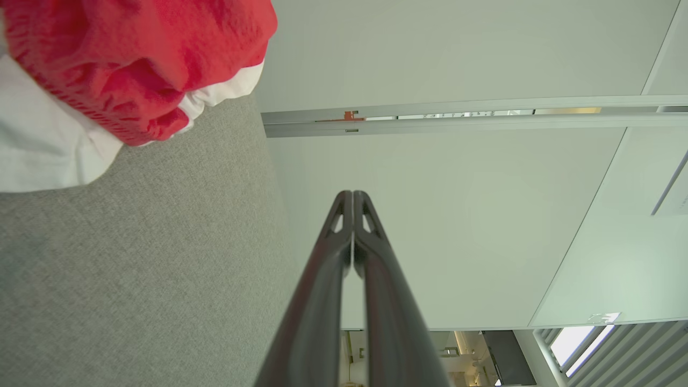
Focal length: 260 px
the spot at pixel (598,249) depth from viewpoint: 90.6 cm
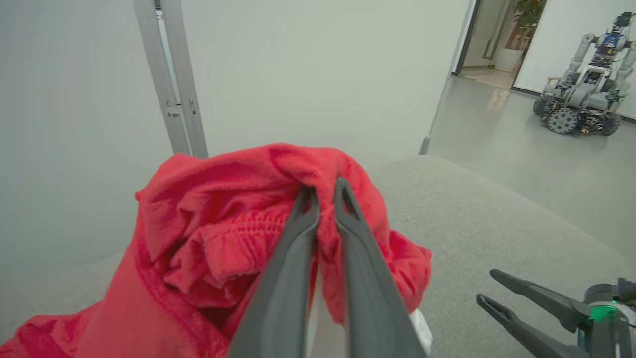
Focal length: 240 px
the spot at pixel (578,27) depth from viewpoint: 254.5 cm
